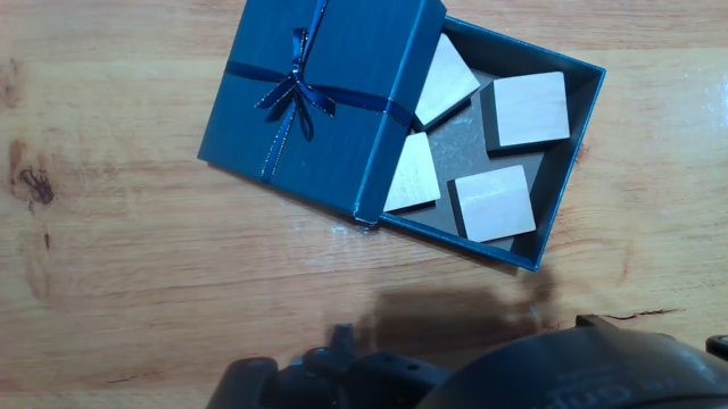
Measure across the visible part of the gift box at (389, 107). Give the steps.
True span ≈ 26.2 cm
Opposite edges: (231, 53), (570, 169)
Apparent span = √((570 − 231)² + (169 − 53)²) = 358 px
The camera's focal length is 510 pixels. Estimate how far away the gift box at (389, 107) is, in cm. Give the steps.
Depth = focal length × true span ÷ apparent span = 510 × 26.2 ÷ 358 = 37.3 cm
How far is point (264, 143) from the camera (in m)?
0.368
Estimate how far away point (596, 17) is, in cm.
41.9
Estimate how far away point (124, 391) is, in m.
0.432
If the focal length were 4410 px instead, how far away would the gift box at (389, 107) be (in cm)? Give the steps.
Depth = focal length × true span ÷ apparent span = 4410 × 26.2 ÷ 358 = 322.7 cm
